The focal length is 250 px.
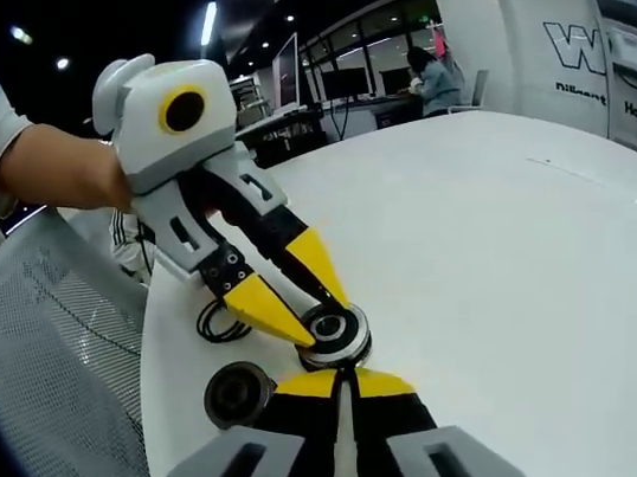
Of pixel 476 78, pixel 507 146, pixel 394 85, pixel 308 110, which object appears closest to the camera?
pixel 507 146

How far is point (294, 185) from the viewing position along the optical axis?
41.0 centimetres

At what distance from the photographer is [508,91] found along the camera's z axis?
4.572 feet

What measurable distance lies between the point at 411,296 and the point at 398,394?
3.30 inches

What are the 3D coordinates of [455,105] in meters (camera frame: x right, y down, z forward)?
(1.062, -1.081, 1.585)

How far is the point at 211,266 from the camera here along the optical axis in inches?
4.67

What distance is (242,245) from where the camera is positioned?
11.01 inches

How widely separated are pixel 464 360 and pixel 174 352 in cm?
20.2

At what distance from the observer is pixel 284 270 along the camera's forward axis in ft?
0.47

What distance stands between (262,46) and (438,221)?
504.1cm

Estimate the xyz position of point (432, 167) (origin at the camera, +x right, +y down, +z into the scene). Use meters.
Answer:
(0.165, -0.106, 0.331)

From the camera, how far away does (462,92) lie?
1834 millimetres

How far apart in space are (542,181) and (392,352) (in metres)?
0.30

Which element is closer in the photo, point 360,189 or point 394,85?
point 360,189

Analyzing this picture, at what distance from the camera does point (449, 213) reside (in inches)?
8.61

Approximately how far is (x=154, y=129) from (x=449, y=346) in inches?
7.62

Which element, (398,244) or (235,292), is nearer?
(235,292)

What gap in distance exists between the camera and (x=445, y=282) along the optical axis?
151 millimetres

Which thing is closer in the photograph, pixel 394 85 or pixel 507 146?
pixel 507 146

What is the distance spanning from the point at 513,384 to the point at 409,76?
3.15 m

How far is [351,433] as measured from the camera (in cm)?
8.9

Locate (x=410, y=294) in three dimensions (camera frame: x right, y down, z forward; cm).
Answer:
(5.9, 3.6, 15.2)

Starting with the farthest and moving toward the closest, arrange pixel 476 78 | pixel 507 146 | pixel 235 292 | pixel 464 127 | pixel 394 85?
pixel 394 85
pixel 476 78
pixel 464 127
pixel 507 146
pixel 235 292
